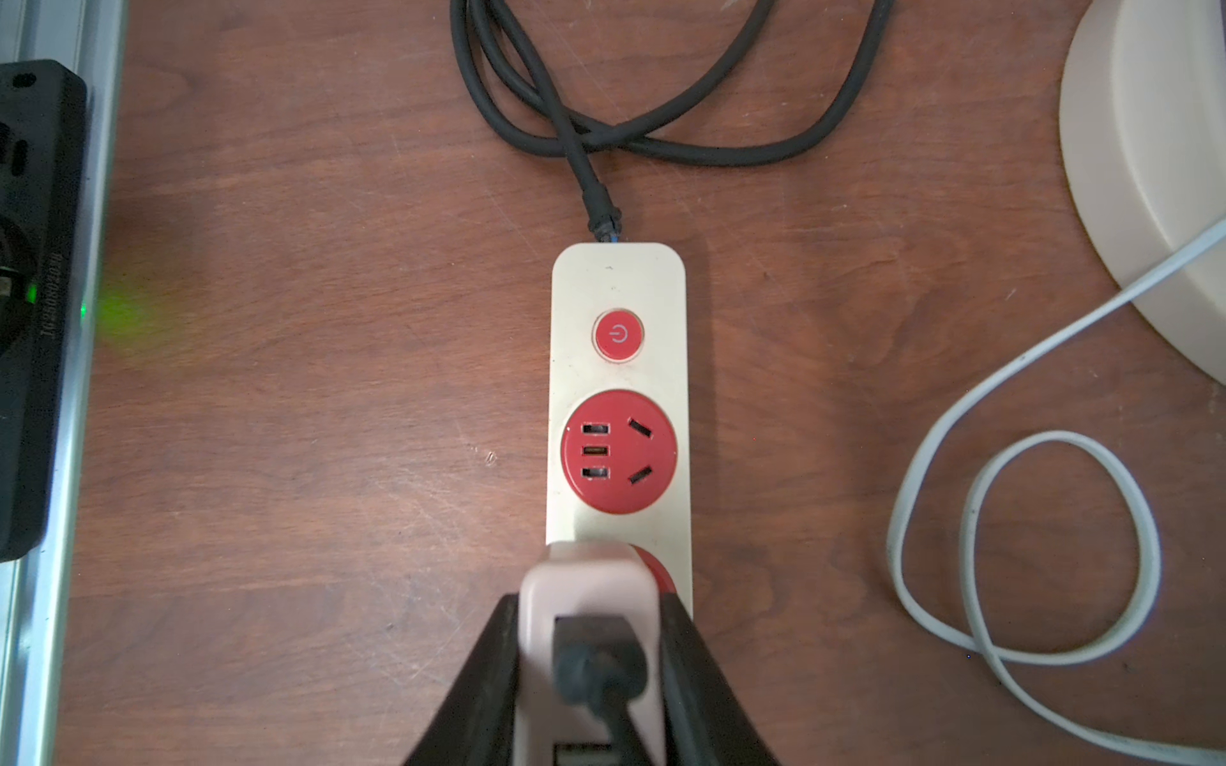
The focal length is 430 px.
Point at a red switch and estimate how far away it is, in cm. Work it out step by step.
Position in the image: (619, 328)
Edge pixels: (607, 312), (630, 358)
Apparent size = √((630 - 607)² + (358 - 312)²) = 51 px
Real size ≈ 1.6 cm
Depth = focal length · real size / apparent size = 430 · 1.6 / 51 = 13.5 cm
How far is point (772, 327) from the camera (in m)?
0.17
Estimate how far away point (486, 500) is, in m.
0.16
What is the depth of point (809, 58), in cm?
18.2
